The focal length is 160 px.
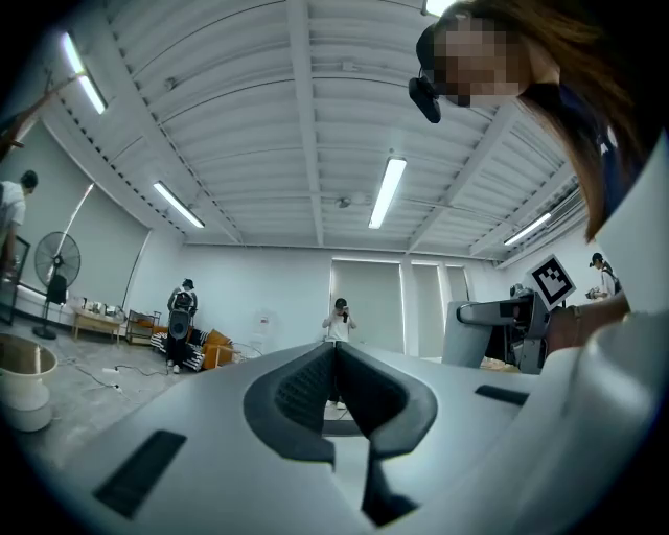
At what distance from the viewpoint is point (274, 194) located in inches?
98.35

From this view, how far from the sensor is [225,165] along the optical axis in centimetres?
188.3

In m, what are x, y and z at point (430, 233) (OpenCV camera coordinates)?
(2.202, -0.756, 3.333)

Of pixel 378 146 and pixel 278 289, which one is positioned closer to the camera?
pixel 378 146

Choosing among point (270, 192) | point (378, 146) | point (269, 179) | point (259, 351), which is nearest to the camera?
point (378, 146)

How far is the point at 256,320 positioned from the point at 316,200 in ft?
8.566

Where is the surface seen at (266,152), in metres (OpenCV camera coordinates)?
(-0.945, -1.546, 1.765)

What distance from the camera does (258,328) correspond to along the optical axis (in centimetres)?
291.8

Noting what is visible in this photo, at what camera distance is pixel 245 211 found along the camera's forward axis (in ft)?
9.620

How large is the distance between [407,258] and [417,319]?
1.557 meters

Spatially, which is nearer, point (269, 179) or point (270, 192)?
point (269, 179)

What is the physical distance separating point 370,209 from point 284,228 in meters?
1.952

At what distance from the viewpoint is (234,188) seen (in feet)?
7.672

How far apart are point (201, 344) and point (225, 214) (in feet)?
10.483

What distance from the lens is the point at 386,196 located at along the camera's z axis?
6.475 ft

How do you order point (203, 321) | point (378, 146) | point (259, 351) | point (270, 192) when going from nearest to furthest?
point (378, 146) < point (270, 192) < point (259, 351) < point (203, 321)

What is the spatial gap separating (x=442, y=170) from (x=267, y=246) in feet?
13.316

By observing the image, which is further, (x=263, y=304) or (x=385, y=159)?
(x=263, y=304)

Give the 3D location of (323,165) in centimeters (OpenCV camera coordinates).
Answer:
(-17.2, -140.9, 199.4)

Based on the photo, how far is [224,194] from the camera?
96.42 inches

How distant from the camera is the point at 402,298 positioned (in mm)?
3629

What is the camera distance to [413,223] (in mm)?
3060

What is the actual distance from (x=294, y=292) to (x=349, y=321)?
1570 millimetres
